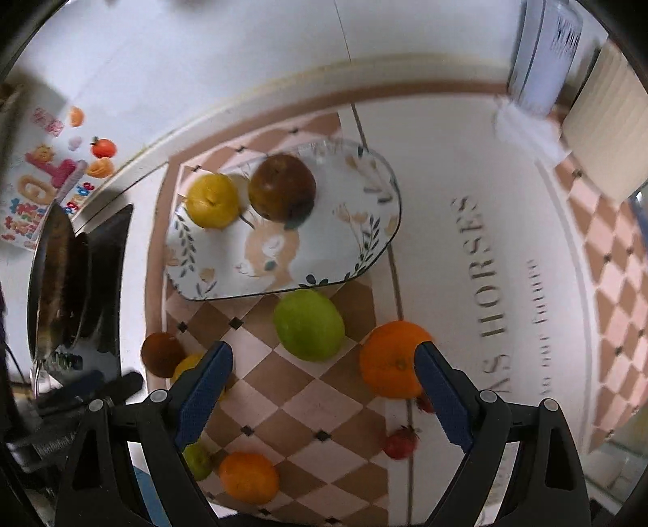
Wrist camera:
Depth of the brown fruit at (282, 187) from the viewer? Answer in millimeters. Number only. 210
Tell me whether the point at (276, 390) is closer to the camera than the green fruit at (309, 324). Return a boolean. False
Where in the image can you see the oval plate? (357, 243)
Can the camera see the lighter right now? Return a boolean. False
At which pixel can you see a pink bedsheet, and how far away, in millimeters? Not in frame
